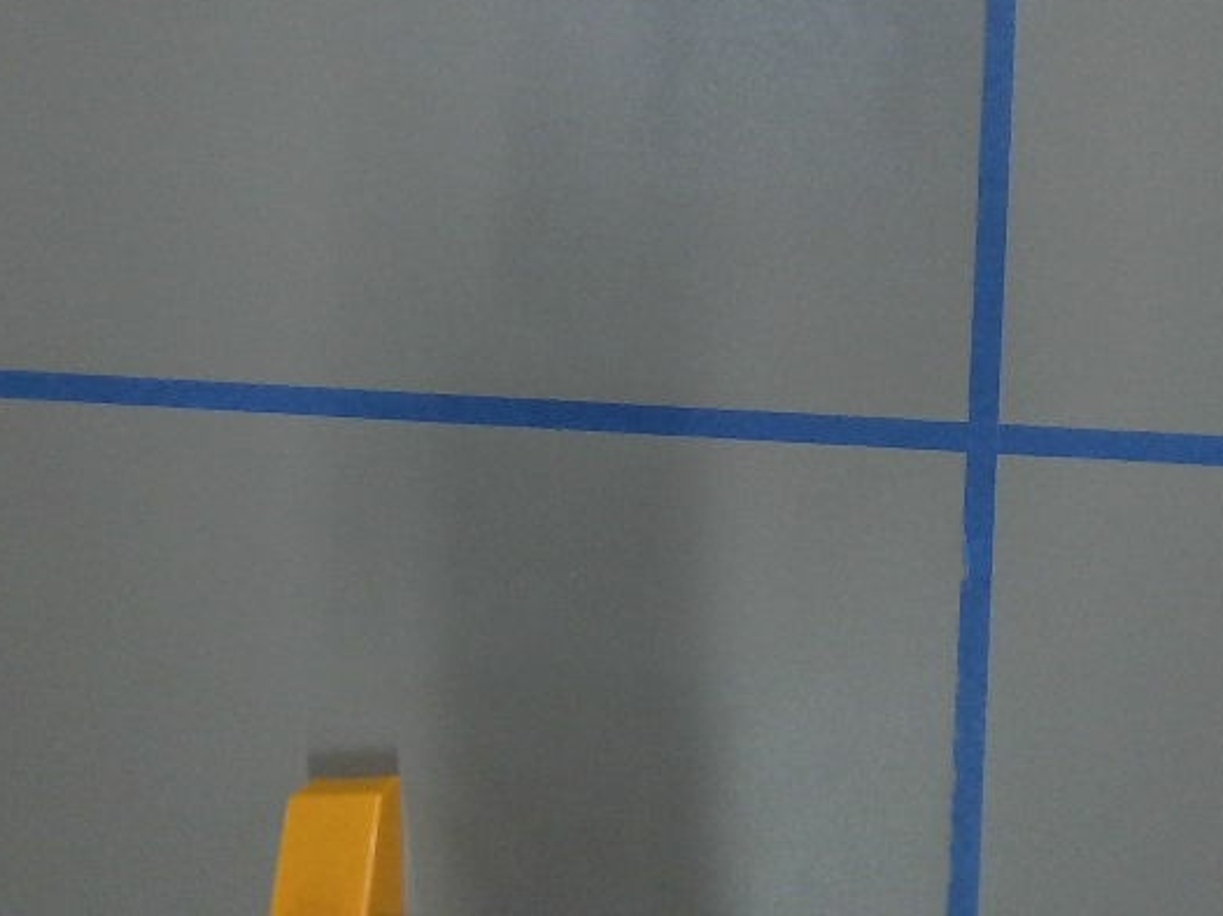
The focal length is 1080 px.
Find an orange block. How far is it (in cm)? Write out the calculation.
Location: (343, 823)
Opposite edges: (280, 846), (401, 846)
Size in the image = 401 - 280 = 121 px
Physical size: about 3.8 cm
Distance = focal length * physical size / size in the image = 1080 * 3.8 / 121 = 33.9 cm
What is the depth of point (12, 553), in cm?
37.7
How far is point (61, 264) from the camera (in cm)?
38.2
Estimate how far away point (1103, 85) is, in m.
0.359
